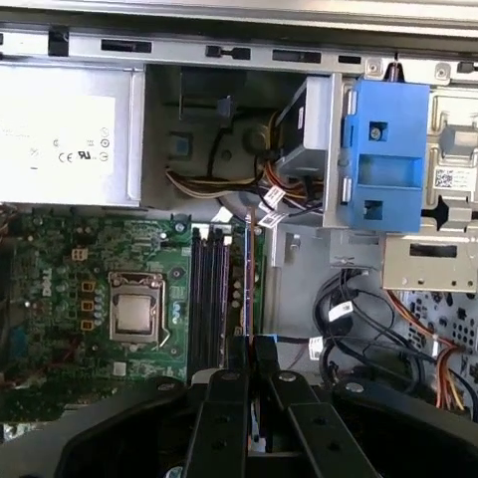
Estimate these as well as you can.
far object the blue drive bracket at pixel column 385, row 129 vs the processor socket at pixel column 137, row 293:
the processor socket
width across the blue drive bracket at pixel column 385, row 129:
4.4 cm
measured distance the blue drive bracket at pixel column 385, row 129 to the processor socket at pixel column 137, row 293:
25.1 cm
